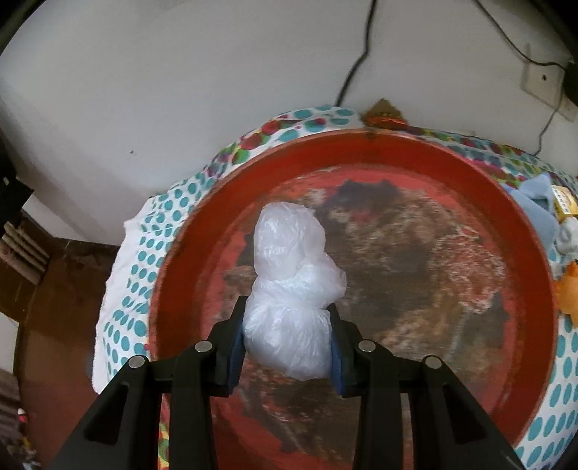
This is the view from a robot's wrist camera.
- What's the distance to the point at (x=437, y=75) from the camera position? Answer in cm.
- 19.7 centimeters.
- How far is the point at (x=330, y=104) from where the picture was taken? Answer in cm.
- 28.3 centimeters.
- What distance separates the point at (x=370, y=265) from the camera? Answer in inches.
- 6.6 inches.
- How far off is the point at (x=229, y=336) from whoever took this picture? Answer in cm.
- 8.3 centimeters.
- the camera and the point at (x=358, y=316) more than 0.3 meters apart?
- No.
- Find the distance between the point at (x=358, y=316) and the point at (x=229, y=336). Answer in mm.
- 99 millimeters.
